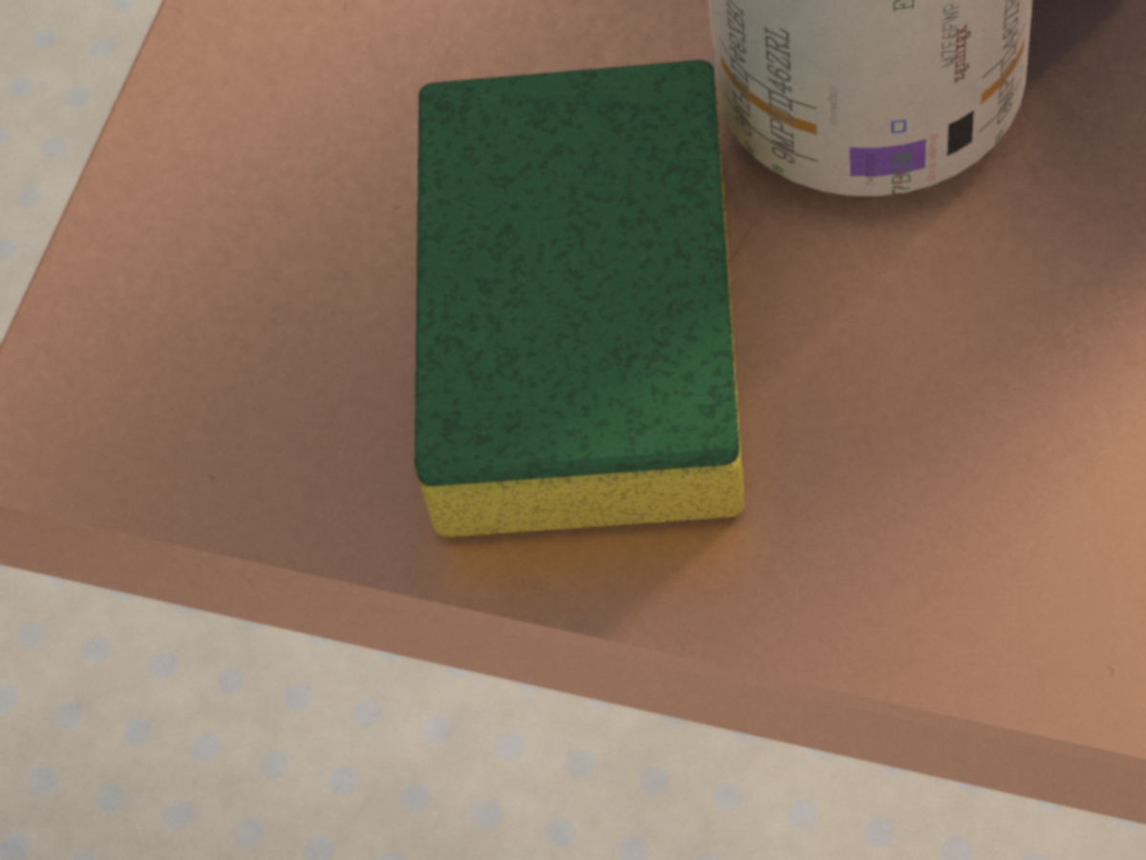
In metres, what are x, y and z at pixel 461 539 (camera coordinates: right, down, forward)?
(-0.024, 0.023, 0.531)

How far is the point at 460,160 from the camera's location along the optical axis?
54.6 centimetres

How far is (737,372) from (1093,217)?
88 millimetres

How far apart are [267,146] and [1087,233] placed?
192mm

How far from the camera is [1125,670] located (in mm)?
500

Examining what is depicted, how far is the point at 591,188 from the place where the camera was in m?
0.539

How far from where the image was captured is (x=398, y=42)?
60.3cm

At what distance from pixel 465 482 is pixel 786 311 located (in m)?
0.090

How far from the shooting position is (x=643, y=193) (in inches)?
21.13

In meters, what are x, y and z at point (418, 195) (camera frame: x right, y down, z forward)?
(-0.034, -0.051, 0.543)

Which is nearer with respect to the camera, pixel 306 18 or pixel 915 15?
pixel 915 15

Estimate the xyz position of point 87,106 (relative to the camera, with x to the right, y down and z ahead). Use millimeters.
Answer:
(-340, -226, 1739)

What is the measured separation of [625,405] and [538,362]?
2.1cm

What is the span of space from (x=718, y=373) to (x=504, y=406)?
4.5cm

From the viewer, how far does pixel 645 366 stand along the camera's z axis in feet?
1.687

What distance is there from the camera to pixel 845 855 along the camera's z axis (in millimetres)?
1402

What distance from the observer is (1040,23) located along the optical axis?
586mm

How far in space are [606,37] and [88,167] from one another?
0.420ft

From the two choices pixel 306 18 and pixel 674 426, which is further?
pixel 306 18

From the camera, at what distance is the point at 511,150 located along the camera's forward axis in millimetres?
546
